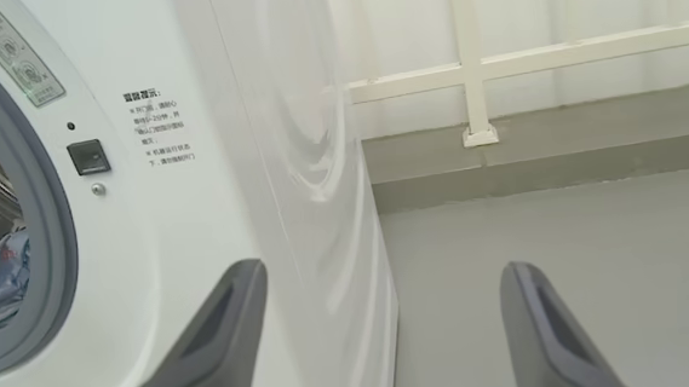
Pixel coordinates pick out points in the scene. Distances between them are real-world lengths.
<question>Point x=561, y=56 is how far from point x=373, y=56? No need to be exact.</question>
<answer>0.4m</answer>
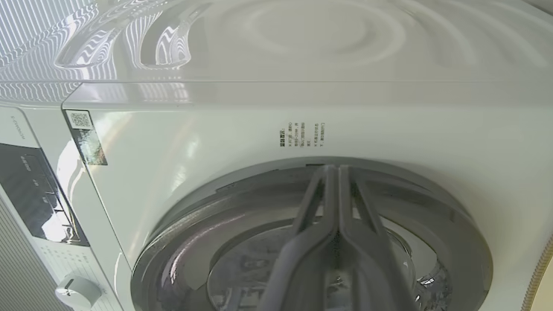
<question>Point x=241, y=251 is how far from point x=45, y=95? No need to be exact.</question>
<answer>0.3m</answer>
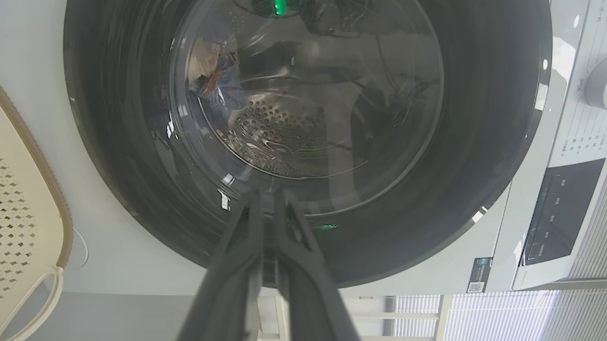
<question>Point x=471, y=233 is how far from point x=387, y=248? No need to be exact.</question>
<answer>0.1m</answer>
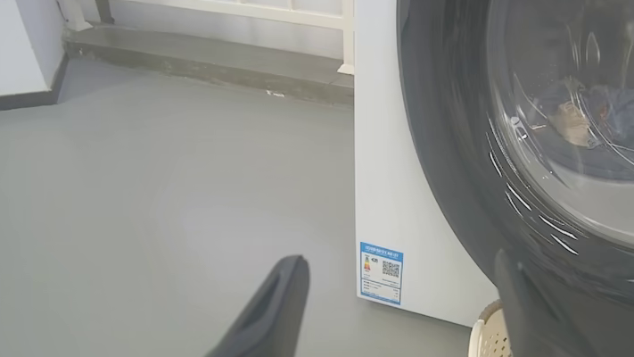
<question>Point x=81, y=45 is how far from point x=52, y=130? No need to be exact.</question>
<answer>0.5m</answer>
